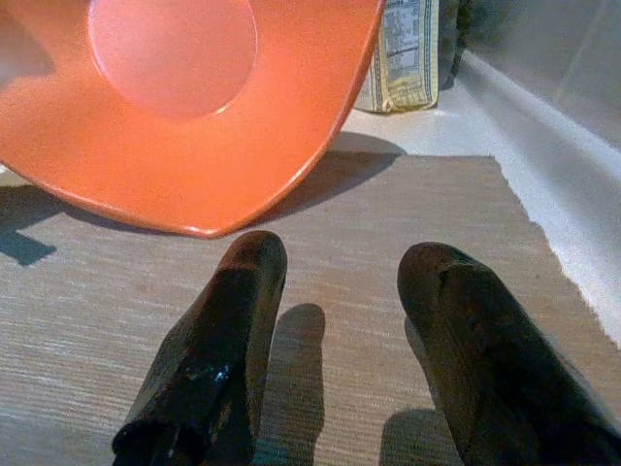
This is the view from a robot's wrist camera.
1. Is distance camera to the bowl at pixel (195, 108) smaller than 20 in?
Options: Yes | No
Yes
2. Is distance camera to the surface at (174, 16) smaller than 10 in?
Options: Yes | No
Yes
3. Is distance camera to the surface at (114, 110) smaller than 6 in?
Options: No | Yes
No
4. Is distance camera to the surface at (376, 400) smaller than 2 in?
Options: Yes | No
No
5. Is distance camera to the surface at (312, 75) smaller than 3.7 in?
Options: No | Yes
No
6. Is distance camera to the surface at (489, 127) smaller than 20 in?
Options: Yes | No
Yes
